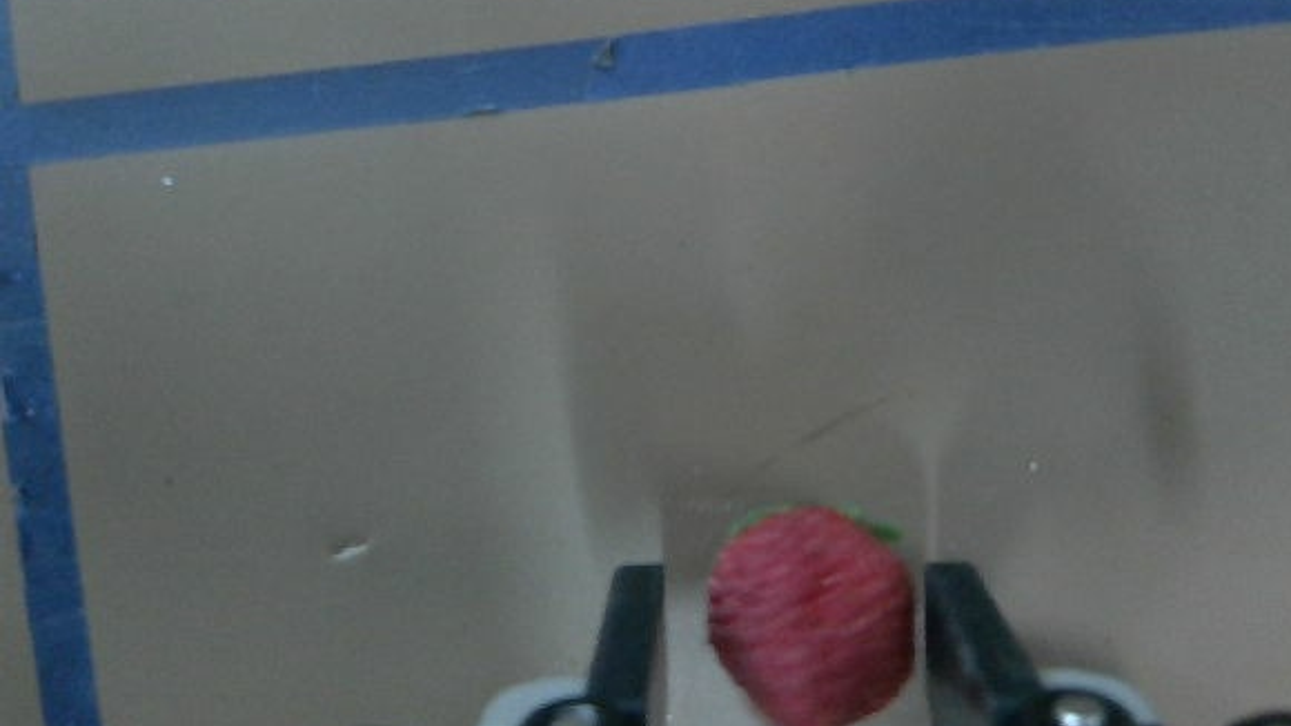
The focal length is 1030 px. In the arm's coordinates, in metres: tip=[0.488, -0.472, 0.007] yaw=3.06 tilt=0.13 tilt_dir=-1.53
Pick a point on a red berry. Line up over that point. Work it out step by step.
Red berry: pixel (809, 595)
Spot straight below the gripper: (794, 627)
Error right in the picture: about 0.001 m
Error up in the picture: about 0.010 m
Picture right, in the arm's axes = (cos(yaw), sin(yaw)) = (cos(3.06), sin(3.06)) = (-0.997, 0.082)
Picture up, in the arm's axes = (-sin(yaw), cos(yaw)) = (-0.082, -0.997)
Move = error right * picture right + error up * picture up = 0.001 * (-0.997, 0.082) + 0.010 * (-0.082, -0.997) = (-0.002, -0.010) m
New position = tip + move = (0.488, -0.472) + (-0.002, -0.010) = (0.486, -0.482) m
Distance to move = sqrt((-0.002)^2 + (-0.010)^2) = 0.010 m
Lined up to begin with (within 0.02 m)? 0.010 < 0.02, so yes
